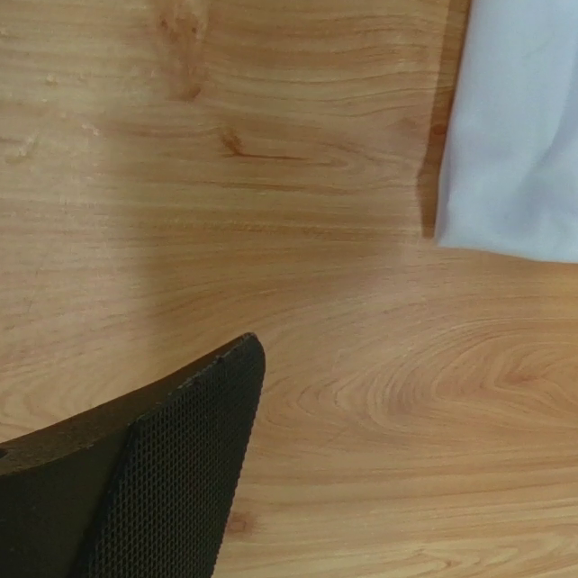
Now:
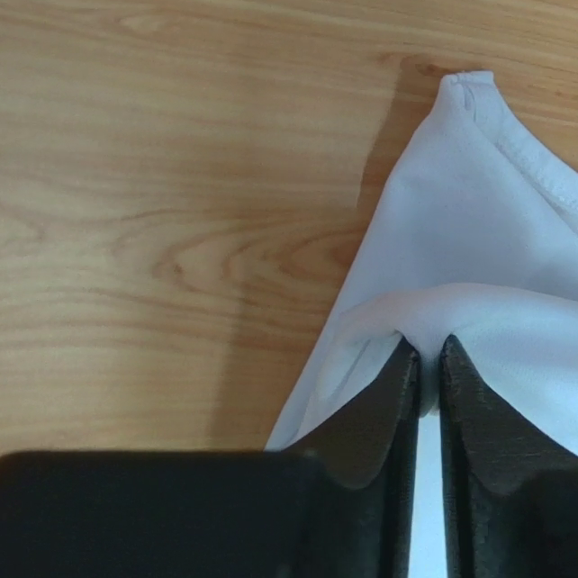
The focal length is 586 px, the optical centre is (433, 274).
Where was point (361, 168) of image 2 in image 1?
out of view
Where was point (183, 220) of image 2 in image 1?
out of view
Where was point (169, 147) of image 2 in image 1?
out of view
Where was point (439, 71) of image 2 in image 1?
out of view
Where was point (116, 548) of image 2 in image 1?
on the gripper
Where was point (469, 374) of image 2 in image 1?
on the gripper
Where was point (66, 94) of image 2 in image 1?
out of view
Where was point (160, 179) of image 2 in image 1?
out of view
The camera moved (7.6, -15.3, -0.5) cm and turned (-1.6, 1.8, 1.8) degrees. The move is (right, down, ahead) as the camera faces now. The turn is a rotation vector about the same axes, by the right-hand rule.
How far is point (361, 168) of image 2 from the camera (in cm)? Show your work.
Match in image 1: out of view, so can't triangulate
Estimated depth ~ 19.9 cm
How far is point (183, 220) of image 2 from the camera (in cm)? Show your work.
Match in image 1: out of view, so can't triangulate
Estimated depth ~ 18.1 cm
